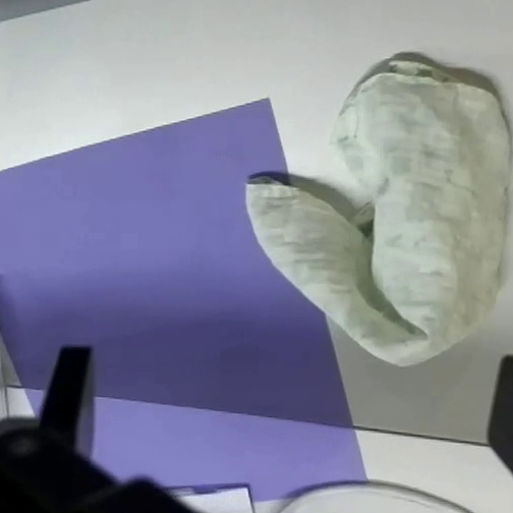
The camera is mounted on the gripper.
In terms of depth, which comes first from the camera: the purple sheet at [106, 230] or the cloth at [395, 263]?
The cloth.
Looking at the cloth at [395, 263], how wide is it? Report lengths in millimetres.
166 mm.
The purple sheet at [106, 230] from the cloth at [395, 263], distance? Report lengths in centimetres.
21.8 cm.
